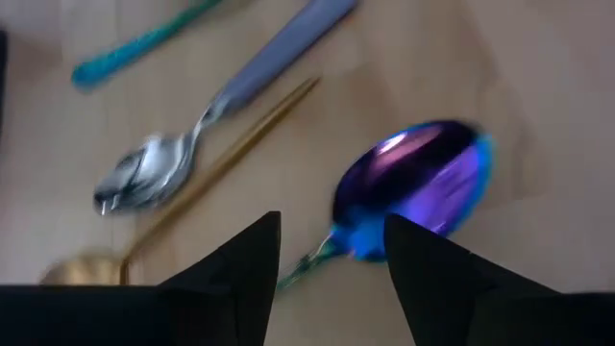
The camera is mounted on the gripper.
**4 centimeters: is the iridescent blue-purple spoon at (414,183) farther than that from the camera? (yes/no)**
yes

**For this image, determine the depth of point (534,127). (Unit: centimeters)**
~11.8 centimeters

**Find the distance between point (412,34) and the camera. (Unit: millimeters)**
~138 millimeters

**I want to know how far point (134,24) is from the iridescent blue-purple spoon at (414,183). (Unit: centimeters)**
~19.1 centimeters

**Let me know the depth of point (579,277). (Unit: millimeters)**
~105 millimeters

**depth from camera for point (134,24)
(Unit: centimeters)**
~18.7 centimeters

